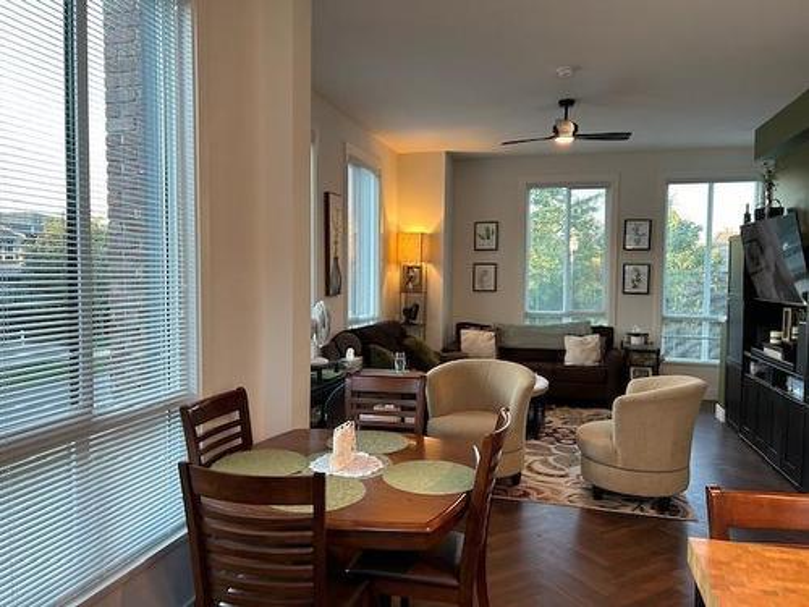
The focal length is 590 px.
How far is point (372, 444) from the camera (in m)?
2.421
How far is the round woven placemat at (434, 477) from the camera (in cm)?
199.7
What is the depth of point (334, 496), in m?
1.848
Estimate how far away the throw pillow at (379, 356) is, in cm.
521.1
